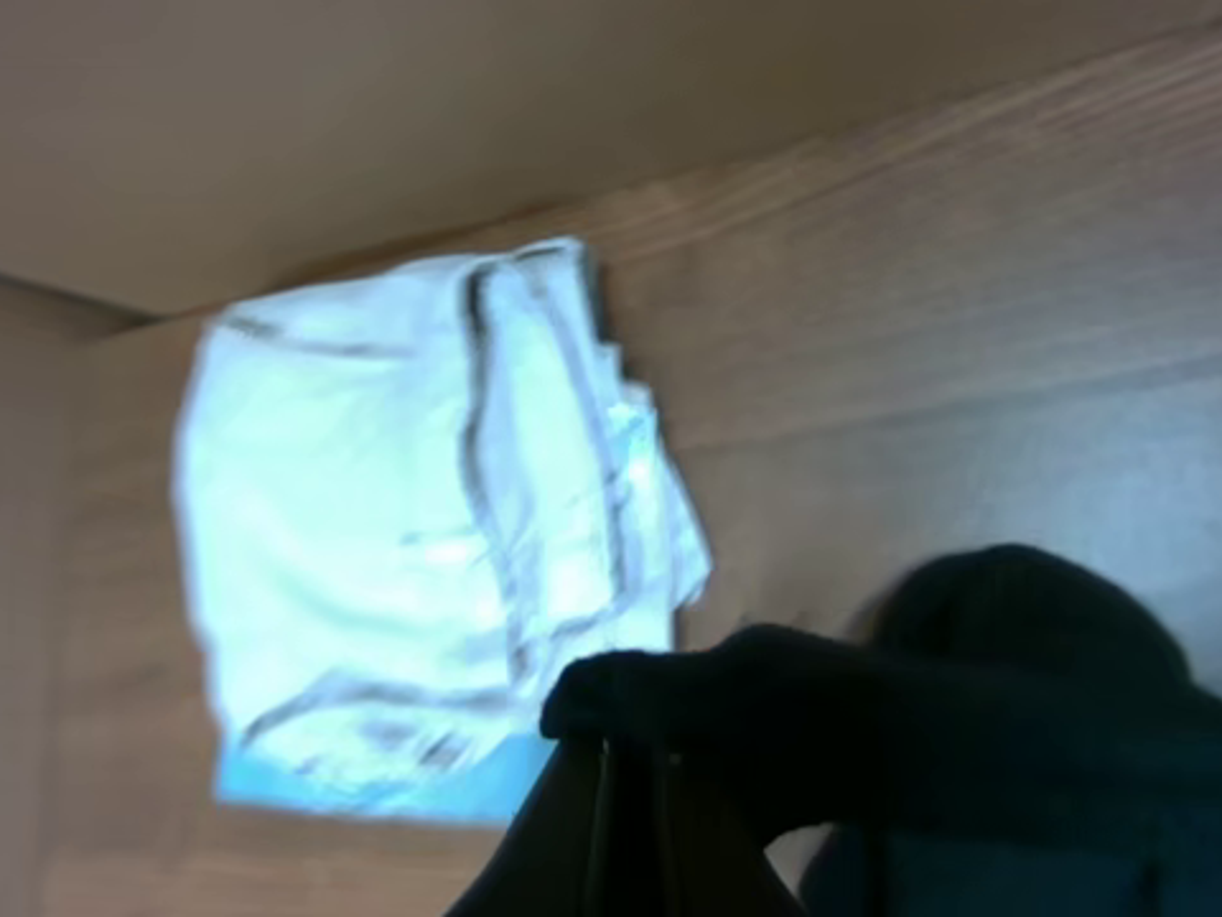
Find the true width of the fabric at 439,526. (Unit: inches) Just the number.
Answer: 10.8
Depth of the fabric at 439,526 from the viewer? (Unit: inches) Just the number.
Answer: 16.3
